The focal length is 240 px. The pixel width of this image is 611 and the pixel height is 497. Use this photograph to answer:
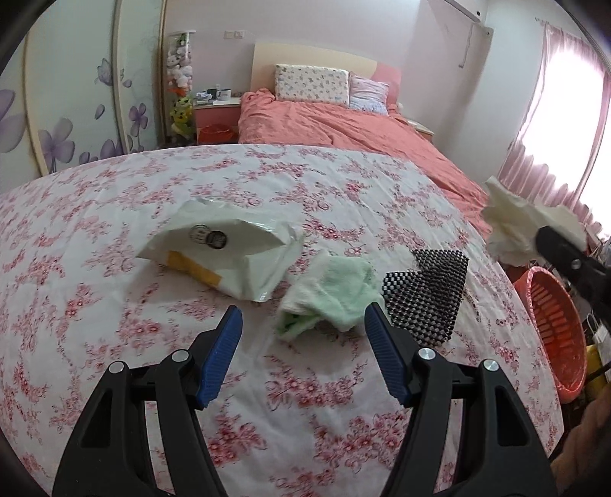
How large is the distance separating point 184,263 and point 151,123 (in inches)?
88.49

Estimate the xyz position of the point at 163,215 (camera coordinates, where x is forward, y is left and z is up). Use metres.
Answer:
(0.225, 0.155, 0.037)

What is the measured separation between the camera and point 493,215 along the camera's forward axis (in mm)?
136

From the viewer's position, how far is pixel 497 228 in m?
0.135

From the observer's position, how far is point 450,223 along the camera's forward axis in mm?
303

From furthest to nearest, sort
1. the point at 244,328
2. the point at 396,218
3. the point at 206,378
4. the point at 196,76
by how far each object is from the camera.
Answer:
1. the point at 196,76
2. the point at 396,218
3. the point at 244,328
4. the point at 206,378

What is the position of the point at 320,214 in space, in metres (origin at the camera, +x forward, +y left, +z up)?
(0.262, -0.018, 0.039)

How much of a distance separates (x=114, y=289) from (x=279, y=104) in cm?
186.0

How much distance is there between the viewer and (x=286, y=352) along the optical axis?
15.2 cm

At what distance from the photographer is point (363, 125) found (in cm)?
153.4

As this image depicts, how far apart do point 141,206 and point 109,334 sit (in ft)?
0.533

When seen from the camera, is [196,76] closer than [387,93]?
Yes

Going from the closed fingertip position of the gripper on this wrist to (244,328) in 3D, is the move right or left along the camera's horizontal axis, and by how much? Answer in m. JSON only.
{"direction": "left", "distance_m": 0.043}

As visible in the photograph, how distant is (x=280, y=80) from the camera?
1646 mm

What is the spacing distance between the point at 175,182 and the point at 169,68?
209.5 centimetres

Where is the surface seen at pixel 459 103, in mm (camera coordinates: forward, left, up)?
(2193, -2077, 1947)

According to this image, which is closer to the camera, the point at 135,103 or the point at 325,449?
the point at 325,449

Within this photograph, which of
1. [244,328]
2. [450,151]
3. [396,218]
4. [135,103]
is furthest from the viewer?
[450,151]

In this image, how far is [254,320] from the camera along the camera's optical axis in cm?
16.4

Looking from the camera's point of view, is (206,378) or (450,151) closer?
(206,378)

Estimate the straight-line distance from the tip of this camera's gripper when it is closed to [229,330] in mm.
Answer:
47

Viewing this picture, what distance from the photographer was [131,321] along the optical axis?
14.0cm

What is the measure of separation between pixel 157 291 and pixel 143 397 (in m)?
0.127

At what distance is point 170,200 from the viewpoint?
0.245m

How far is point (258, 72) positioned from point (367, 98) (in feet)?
3.470

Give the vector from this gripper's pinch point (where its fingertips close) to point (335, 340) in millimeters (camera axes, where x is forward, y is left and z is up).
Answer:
(32, -23, -32)

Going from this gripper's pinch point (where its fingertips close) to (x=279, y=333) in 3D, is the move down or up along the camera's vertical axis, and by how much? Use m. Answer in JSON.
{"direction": "down", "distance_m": 0.022}
